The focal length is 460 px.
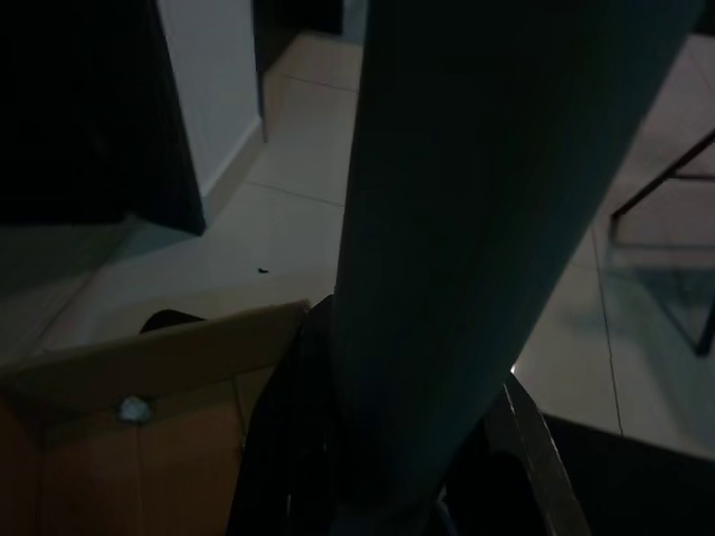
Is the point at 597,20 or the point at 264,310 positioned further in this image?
the point at 264,310

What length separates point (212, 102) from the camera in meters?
0.895

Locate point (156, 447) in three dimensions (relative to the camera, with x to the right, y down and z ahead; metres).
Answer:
(-0.310, 0.276, 0.701)

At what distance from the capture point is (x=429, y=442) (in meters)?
0.064

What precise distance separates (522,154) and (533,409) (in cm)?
4.4

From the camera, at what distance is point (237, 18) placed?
0.907 meters

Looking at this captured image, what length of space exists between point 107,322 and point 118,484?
299mm

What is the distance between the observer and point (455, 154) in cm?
4.6

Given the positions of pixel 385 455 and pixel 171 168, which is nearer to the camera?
pixel 385 455

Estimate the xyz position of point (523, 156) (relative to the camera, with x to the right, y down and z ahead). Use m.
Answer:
(0.016, -0.011, 0.045)

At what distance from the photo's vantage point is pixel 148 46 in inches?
27.17

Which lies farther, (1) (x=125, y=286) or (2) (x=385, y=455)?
(1) (x=125, y=286)

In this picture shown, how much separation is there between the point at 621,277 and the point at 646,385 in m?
0.280

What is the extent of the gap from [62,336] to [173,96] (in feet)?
1.542

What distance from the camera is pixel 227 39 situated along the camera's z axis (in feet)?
2.917

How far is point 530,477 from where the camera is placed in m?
0.062

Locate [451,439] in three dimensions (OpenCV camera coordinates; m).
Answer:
(0.013, 0.024, 0.065)

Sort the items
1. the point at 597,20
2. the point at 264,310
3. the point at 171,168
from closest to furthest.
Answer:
the point at 597,20, the point at 264,310, the point at 171,168

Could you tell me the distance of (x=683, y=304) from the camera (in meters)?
1.014

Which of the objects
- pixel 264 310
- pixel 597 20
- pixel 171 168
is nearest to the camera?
pixel 597 20

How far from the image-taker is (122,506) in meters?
0.646

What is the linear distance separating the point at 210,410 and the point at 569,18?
2.617 ft

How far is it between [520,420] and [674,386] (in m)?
1.023
